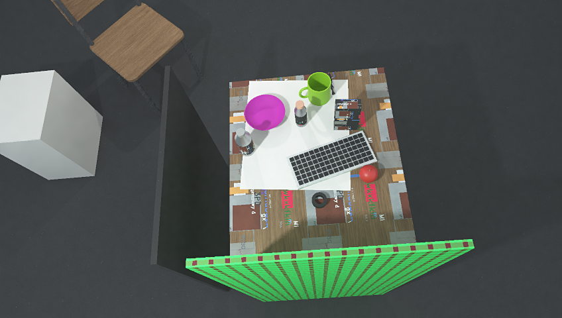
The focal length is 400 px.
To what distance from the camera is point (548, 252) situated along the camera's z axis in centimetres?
213.1

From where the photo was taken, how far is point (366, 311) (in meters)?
2.099

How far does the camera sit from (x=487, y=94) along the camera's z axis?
2.527 m

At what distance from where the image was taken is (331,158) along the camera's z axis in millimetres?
1429

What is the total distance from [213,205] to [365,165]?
91.4cm

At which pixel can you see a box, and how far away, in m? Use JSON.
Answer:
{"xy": [346, 114], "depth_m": 1.377}

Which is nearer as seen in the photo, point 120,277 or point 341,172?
point 341,172

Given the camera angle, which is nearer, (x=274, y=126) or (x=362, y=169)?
(x=362, y=169)

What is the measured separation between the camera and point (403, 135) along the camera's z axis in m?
2.469

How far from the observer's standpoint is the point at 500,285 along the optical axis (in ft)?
6.857

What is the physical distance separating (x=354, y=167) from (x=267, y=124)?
370mm

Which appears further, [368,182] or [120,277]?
[120,277]

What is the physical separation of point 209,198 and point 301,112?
76.3 cm

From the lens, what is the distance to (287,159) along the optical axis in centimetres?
144.5

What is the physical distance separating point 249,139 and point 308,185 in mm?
265

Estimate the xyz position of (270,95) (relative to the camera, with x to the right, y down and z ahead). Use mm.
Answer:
(-42, -245, 1538)

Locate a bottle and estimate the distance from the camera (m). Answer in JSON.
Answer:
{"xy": [244, 142], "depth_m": 1.381}

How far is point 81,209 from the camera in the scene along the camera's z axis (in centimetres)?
247.2

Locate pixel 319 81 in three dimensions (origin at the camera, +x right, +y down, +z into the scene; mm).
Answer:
(149, -299, 1527)
